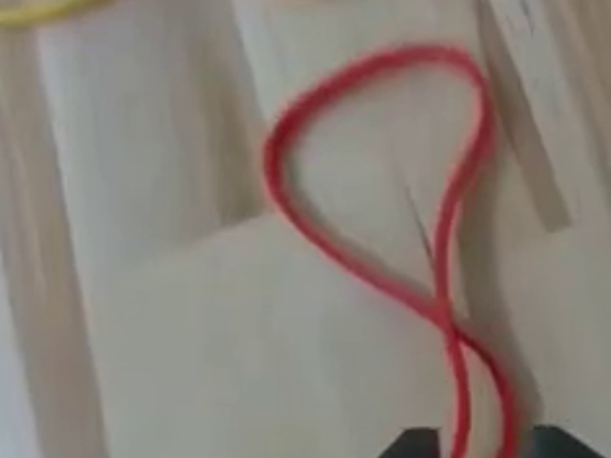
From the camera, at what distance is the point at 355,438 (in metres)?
0.136

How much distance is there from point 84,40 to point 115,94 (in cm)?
1.6

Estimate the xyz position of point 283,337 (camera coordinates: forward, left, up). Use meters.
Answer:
(0.147, 0.004, -0.019)

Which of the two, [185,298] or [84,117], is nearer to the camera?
[185,298]

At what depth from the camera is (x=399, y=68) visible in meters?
0.155

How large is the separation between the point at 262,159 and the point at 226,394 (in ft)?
0.143

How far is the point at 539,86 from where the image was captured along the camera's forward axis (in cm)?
14.3

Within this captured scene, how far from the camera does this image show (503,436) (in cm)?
12.7

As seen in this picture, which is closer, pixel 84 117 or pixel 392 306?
pixel 392 306

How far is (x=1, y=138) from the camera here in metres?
0.185

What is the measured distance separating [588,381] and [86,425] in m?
0.090

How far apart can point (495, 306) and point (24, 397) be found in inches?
3.56

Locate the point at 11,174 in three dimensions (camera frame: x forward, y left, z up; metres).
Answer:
(0.181, 0.059, 0.010)

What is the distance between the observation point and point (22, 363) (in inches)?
6.52

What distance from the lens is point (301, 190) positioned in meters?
0.155

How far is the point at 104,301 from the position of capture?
163 mm
